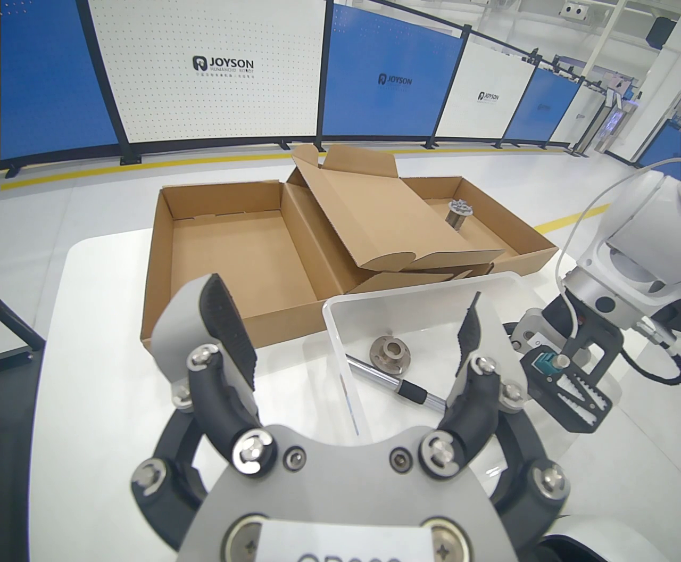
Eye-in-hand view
**Question:** Work out how far pixel (x=463, y=53) is from pixel (x=378, y=123). Measure in m.
**Answer:** 0.95 metres

**Question:** Tell me the distance from the viewpoint to pixel (x=184, y=129). Measure in m.
**Answer:** 1.66 metres

**Question:** How much distance separates the camera from pixel (x=378, y=123)? Measure in m.
**Answer:** 2.20 metres

**Question:** which is deeper pixel (x=89, y=510) or pixel (x=118, y=394)
**Answer:** pixel (x=118, y=394)

